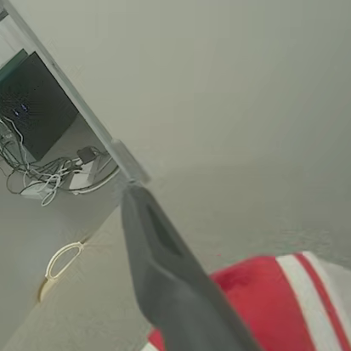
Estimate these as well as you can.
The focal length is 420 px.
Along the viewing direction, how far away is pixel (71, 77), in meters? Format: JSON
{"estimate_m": 0.992}
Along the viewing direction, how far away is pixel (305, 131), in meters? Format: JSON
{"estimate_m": 0.817}
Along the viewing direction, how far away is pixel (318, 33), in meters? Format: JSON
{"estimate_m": 0.681}
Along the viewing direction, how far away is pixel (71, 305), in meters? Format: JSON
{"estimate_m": 0.489}
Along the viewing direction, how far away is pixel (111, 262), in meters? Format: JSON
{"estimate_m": 0.519}
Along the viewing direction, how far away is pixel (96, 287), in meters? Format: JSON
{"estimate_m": 0.491}
